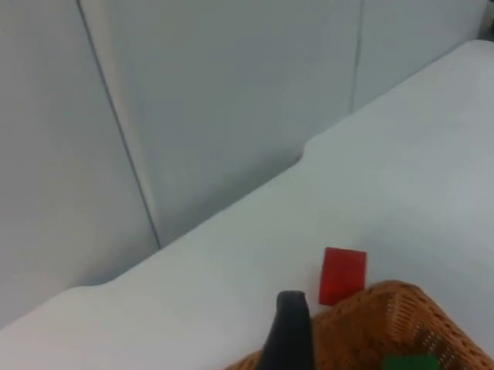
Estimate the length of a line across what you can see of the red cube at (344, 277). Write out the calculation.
Physical size ≈ 4.7 cm
Endpoints: (321, 275), (364, 280)
Size in the image = √((364 - 321)² + (280 - 275)²) = 43 px
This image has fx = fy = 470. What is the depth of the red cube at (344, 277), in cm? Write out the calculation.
Distance = focal length · physical size / size in the image = 470 · 4.7 / 43 = 51.4 cm
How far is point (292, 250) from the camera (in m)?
0.623
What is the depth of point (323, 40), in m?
0.674
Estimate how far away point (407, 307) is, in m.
0.488
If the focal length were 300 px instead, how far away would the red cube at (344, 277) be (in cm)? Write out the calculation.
Distance = focal length · physical size / size in the image = 300 · 4.7 / 43 = 32.8 cm
